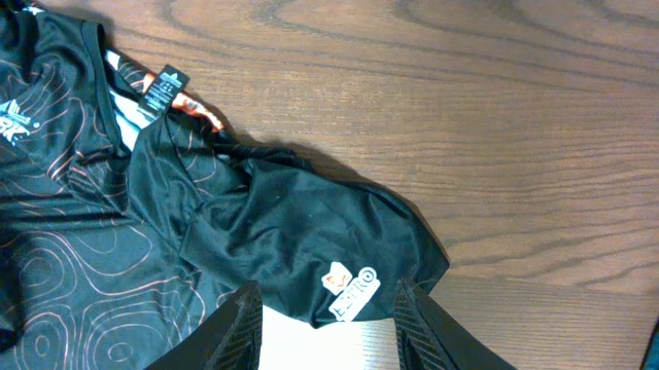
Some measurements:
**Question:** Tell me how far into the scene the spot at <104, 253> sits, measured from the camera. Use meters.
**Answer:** 0.368

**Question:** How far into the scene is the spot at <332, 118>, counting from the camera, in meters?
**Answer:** 0.336

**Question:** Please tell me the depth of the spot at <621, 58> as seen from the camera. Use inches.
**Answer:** 12.2

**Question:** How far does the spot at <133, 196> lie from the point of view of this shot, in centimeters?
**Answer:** 33.4

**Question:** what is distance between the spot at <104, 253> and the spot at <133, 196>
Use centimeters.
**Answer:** 8.9

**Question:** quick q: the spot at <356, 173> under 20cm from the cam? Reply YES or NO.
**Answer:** NO.

